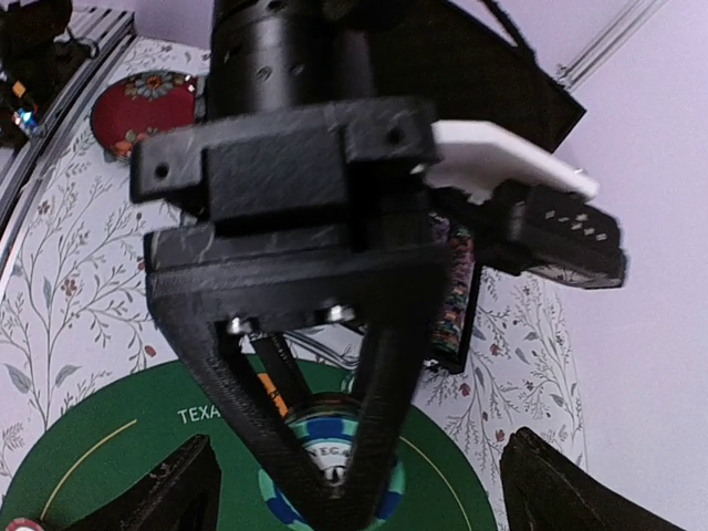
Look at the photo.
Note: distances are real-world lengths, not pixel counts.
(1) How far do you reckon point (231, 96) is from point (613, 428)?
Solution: 56.4 cm.
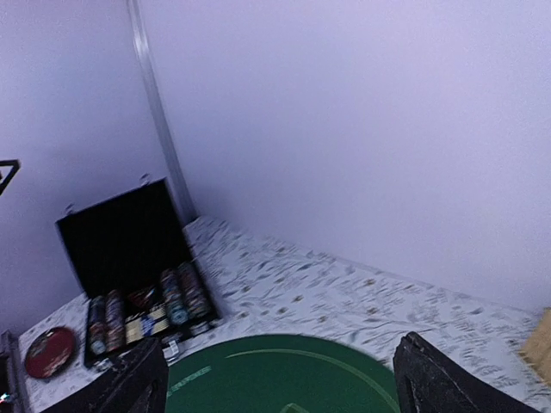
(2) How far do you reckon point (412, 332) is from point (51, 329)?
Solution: 78.2 cm.
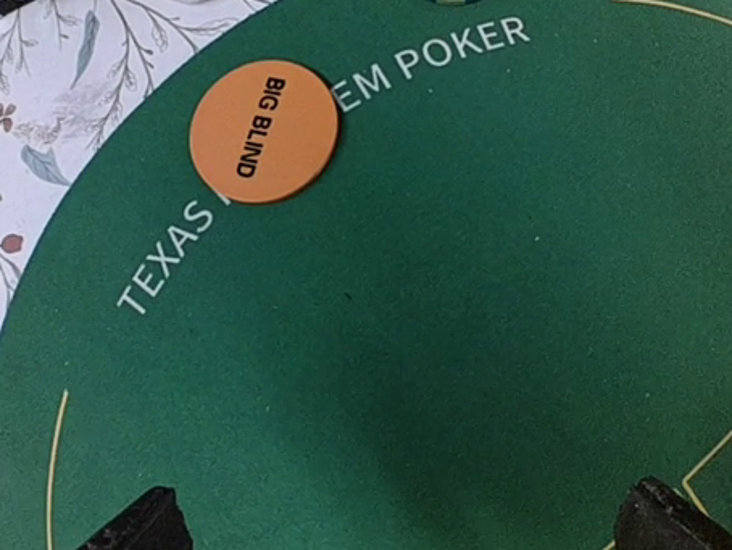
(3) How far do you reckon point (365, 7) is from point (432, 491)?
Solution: 15.8 cm.
